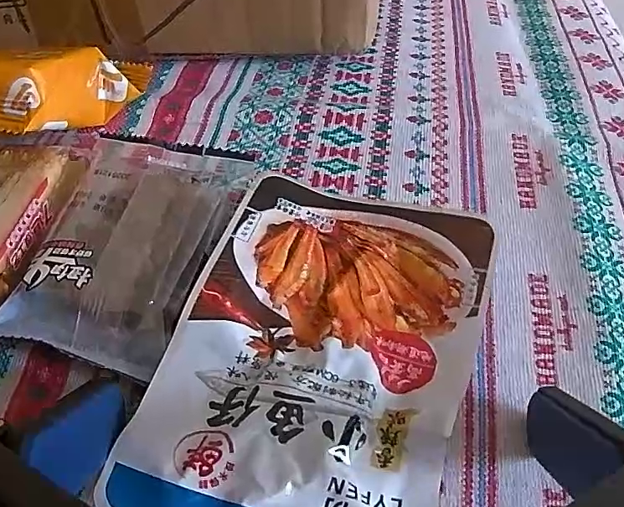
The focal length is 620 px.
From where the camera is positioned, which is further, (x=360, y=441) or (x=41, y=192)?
(x=41, y=192)

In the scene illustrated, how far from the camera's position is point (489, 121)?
235mm

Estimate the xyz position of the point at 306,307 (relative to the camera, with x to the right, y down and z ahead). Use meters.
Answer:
(-0.001, 0.014, 0.159)

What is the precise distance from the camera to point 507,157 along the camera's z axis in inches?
8.67

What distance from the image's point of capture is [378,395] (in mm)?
146

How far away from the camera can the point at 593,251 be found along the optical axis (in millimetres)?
188

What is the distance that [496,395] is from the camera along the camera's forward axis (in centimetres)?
15.3

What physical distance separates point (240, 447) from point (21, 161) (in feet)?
0.403

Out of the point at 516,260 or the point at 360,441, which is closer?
the point at 360,441

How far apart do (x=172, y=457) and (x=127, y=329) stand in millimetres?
37

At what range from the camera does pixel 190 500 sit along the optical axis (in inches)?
4.93

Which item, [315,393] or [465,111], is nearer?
[315,393]

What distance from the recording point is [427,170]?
0.706 feet

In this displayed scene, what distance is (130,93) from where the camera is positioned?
0.766 ft

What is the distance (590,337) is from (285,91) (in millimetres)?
153

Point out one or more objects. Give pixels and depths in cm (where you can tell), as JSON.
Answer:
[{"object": "orange packet", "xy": [12, 92], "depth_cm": 17.3}, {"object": "patterned tablecloth", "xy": [559, 171], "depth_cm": 21.4}, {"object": "dark clear packet", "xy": [121, 264]}]

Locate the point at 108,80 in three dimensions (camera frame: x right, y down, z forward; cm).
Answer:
(-7.8, -6.5, 22.1)

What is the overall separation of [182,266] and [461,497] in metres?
0.094
